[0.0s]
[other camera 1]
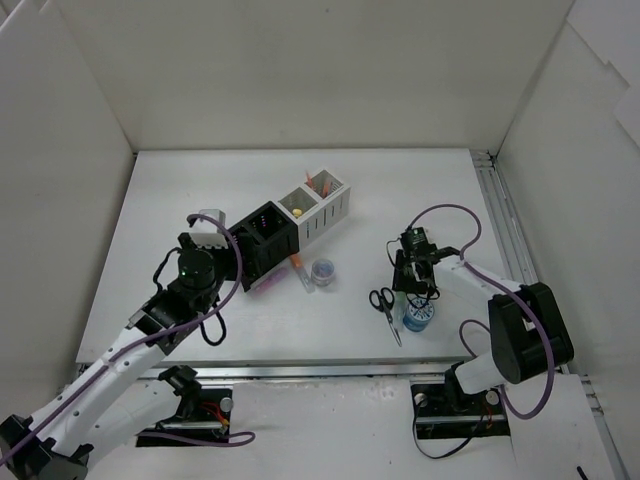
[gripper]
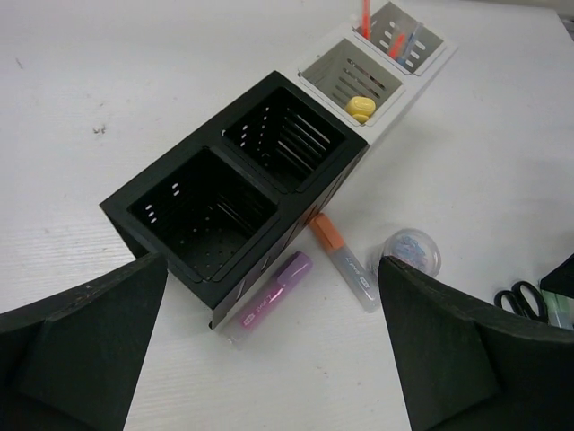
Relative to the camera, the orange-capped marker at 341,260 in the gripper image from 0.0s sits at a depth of 380 mm.
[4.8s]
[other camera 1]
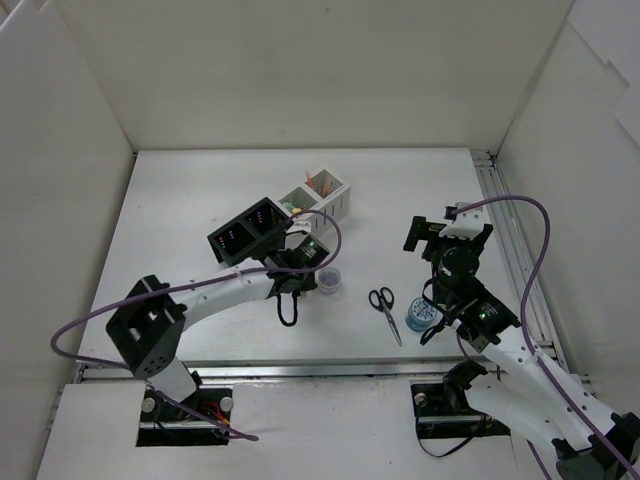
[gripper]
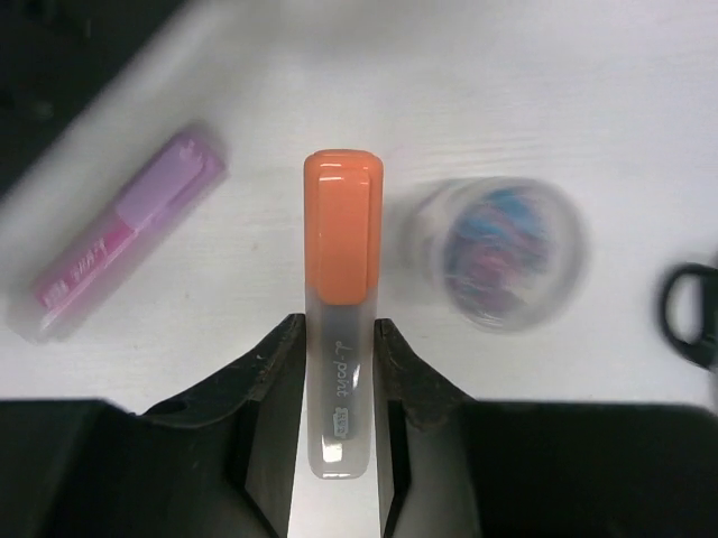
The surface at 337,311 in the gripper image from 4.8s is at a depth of 131 mm.
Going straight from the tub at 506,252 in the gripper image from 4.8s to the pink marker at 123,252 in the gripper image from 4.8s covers 175 mm.
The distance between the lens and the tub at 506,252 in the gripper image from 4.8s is 213 mm.
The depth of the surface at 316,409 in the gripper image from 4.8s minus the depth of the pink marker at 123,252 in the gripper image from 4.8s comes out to -42 mm.
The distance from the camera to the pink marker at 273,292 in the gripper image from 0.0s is 350 mm.
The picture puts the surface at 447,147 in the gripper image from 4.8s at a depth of 199 mm.
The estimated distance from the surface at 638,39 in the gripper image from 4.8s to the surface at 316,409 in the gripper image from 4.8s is 213 mm.
